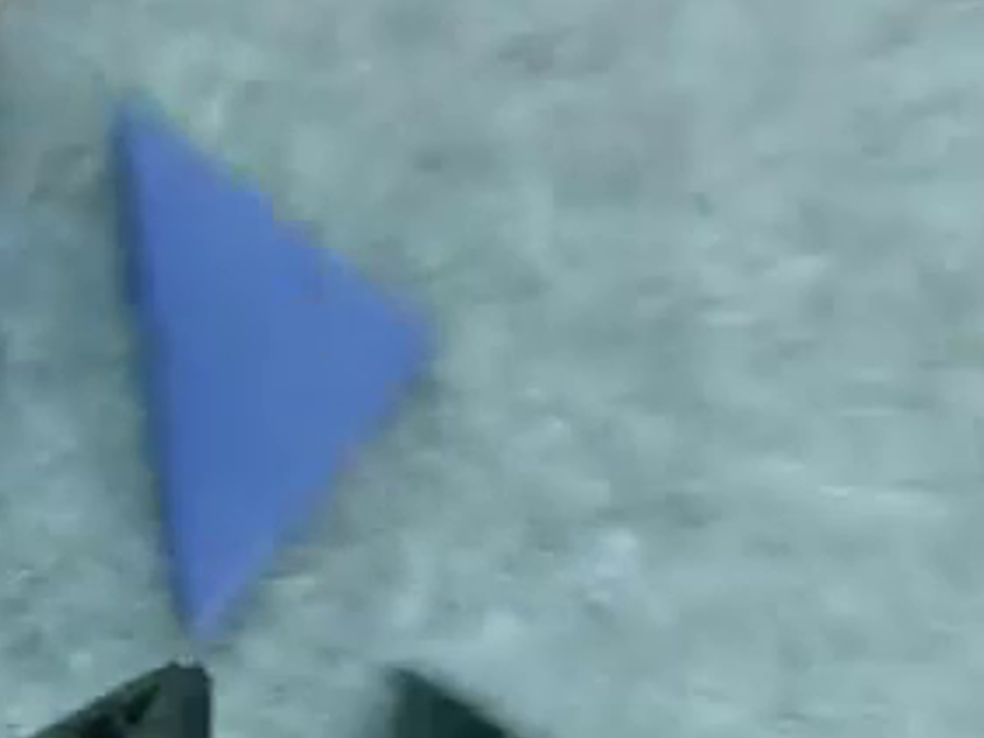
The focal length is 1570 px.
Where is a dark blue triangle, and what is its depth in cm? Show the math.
Position in the image: (278, 355)
Endpoints: (149, 371), (426, 332)
Size in the image = √((426 - 149)² + (371 - 332)²) = 280 px
Actual size ≈ 3.4 cm
Distance = focal length × actual size / size in the image = 1570 × 3.4 / 280 = 19.1 cm
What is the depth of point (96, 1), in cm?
20.4
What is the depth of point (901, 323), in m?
0.197
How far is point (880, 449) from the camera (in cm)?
19.5
